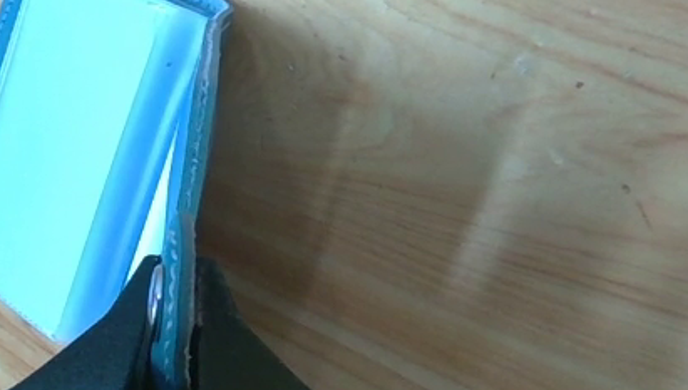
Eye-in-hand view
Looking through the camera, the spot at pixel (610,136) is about 0.15 m away.
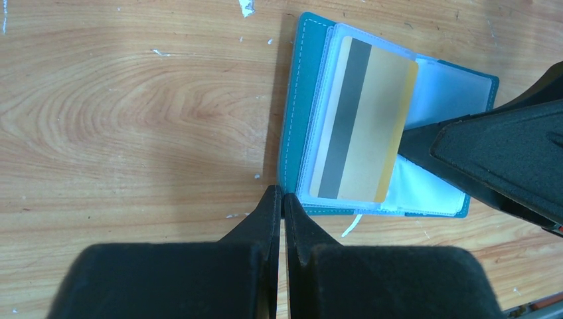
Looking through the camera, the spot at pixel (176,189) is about 0.14 m away.
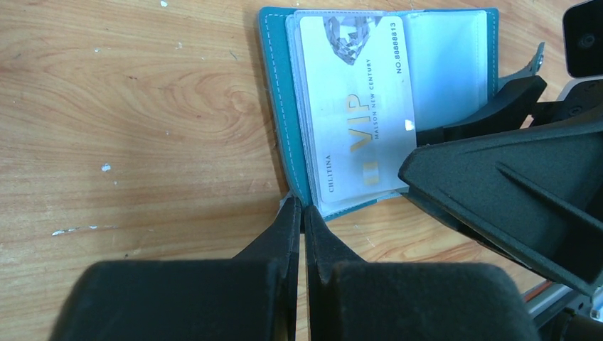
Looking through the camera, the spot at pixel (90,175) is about 0.11 m away.
